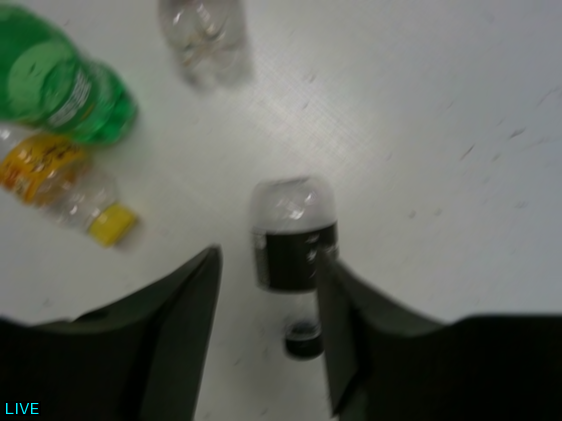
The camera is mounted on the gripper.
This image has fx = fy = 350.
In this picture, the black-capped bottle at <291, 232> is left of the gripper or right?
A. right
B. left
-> A.
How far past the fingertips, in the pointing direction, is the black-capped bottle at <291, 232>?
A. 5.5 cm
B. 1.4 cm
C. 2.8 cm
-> A.
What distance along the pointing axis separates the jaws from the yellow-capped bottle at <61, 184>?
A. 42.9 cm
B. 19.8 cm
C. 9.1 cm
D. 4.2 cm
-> C.
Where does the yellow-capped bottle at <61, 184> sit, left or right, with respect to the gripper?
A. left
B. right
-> A.
